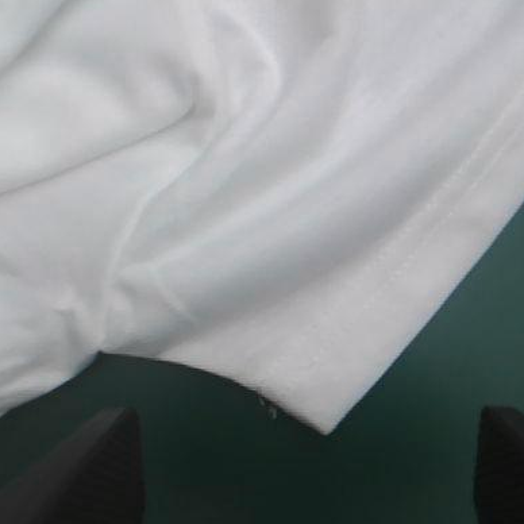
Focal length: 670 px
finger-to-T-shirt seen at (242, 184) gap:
7.9 cm.
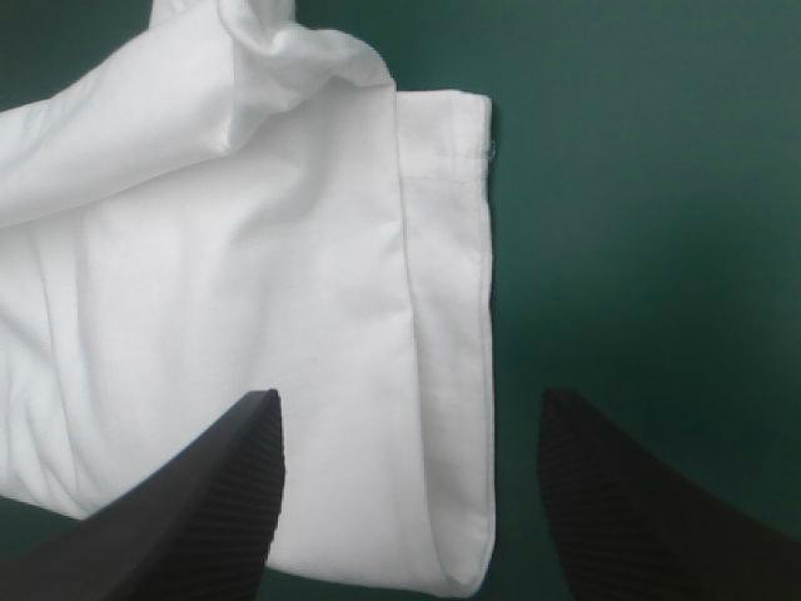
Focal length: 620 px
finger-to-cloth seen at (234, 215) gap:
10.6 cm.
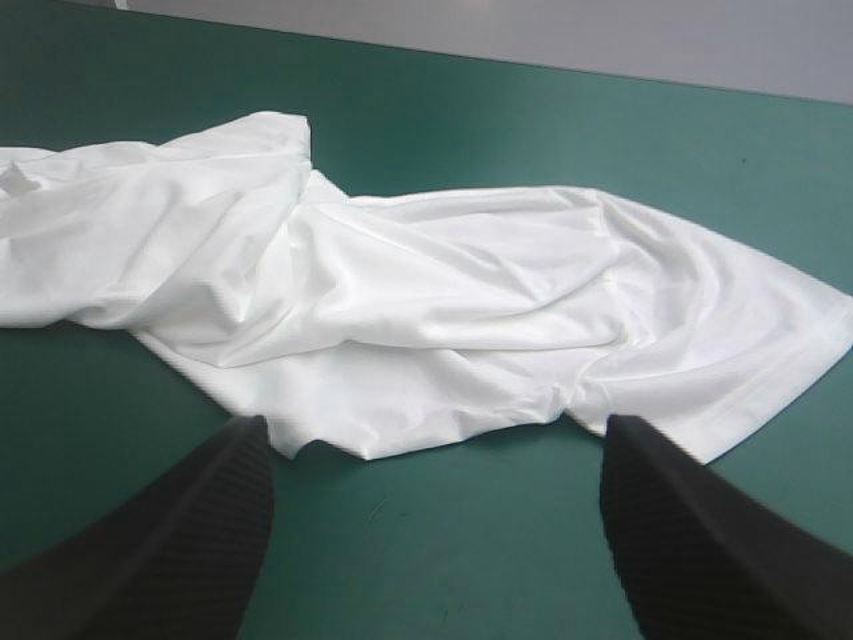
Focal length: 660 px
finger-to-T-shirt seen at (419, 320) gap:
25.5 cm.
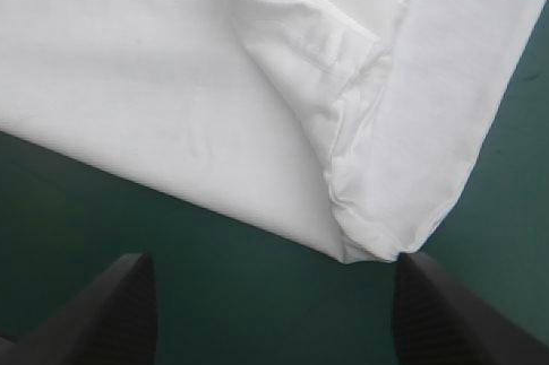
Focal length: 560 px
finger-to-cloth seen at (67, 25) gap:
24.0 cm.
